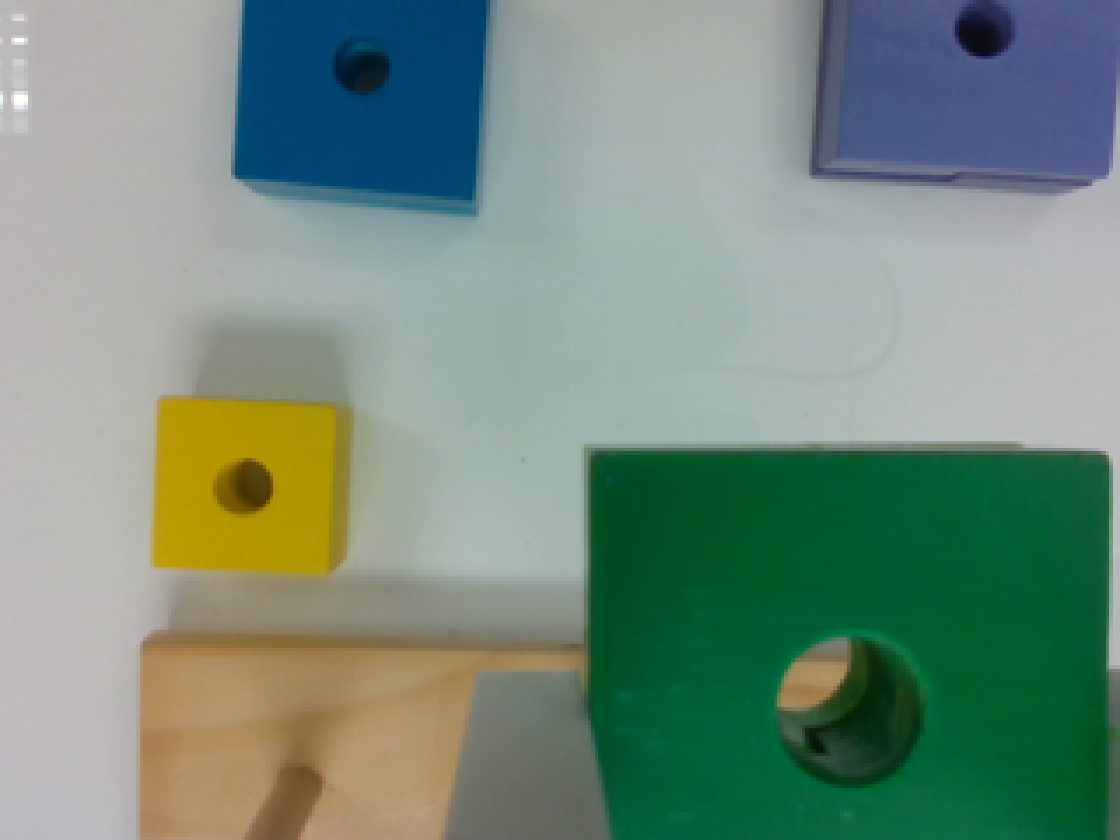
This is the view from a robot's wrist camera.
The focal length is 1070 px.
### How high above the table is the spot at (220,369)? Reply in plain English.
Measured up from the table, the spot at (220,369) is at 0 mm.

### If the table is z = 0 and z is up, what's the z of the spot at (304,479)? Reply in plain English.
Relative to the table, the height of the spot at (304,479) is 28 mm.

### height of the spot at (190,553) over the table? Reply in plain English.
Measured up from the table, the spot at (190,553) is at 28 mm.

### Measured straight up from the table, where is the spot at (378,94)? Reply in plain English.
Measured up from the table, the spot at (378,94) is at 28 mm.

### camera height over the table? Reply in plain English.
The camera is 332 mm above the table.

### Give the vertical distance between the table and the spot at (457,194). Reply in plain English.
The spot at (457,194) is 27 mm above the table.

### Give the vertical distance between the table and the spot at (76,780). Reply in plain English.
Measured up from the table, the spot at (76,780) is at 0 mm.

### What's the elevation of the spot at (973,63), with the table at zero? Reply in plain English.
The spot at (973,63) is 26 mm above the table.

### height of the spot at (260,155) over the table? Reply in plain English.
The spot at (260,155) is 28 mm above the table.

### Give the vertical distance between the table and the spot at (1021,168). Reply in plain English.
Relative to the table, the height of the spot at (1021,168) is 25 mm.

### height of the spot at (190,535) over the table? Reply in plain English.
Relative to the table, the height of the spot at (190,535) is 28 mm.

